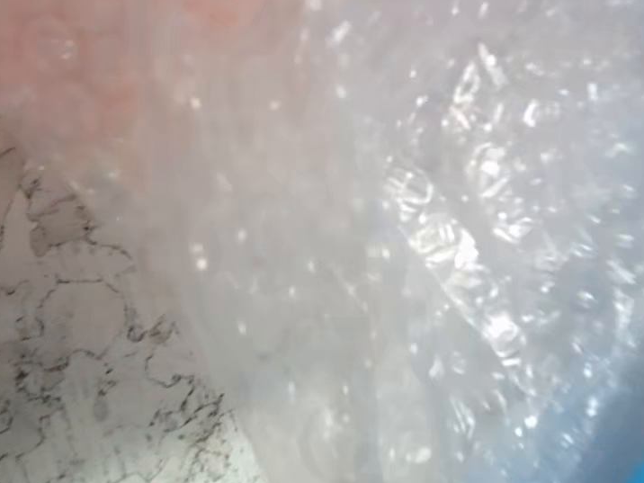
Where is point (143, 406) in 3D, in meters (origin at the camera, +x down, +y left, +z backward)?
(0.044, 0.051, -0.179)

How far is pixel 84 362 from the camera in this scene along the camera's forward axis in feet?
0.58

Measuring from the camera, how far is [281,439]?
0.18 metres

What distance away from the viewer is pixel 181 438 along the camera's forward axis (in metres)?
0.18

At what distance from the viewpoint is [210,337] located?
184 mm

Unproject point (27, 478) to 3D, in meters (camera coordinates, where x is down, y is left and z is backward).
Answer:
(0.061, 0.081, -0.173)

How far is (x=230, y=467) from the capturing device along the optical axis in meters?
0.18

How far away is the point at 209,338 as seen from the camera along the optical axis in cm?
18.3

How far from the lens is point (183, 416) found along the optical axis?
180mm

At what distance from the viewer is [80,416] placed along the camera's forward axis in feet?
0.58

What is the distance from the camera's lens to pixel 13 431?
6.83 inches

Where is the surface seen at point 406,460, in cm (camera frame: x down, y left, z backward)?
(6.1, -2.6, -18.5)
